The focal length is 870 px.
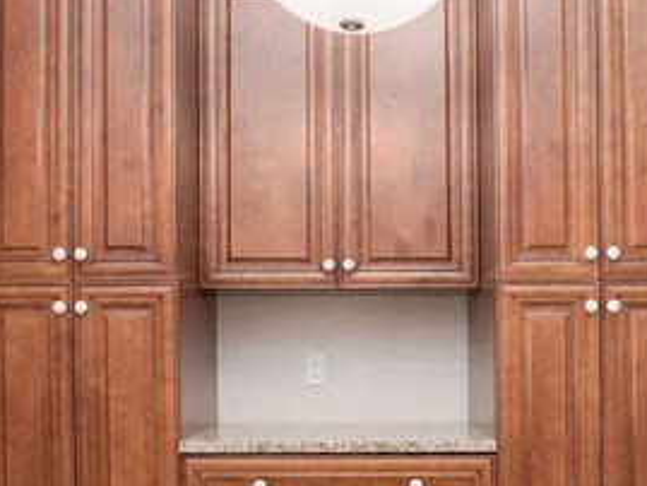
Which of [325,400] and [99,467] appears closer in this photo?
[99,467]

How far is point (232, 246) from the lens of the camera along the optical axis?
2.80 meters

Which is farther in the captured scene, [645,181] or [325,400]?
[325,400]

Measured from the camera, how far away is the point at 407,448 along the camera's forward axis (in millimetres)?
2476

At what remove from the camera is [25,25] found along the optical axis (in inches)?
107

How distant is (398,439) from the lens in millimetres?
2530

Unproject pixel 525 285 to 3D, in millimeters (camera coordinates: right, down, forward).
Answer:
(583, 122, 2456)

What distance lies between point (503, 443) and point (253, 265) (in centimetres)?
96

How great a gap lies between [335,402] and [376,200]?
782 millimetres

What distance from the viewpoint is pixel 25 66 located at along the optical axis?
2.70 metres

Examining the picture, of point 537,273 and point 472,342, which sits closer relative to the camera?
point 537,273

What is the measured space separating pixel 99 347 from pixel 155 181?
51 centimetres

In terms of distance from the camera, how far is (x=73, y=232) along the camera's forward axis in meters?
2.63

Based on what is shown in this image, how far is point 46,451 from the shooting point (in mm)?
2571

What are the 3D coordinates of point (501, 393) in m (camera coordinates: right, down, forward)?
(0.51, 0.43, 2.44)

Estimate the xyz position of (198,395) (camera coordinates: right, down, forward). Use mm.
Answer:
(-401, 500, 2845)

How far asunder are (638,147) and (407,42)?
81 cm

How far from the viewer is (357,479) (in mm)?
2496

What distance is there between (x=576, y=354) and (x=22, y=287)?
5.29 ft

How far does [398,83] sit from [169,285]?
3.11 ft

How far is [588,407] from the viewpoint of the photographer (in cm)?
240
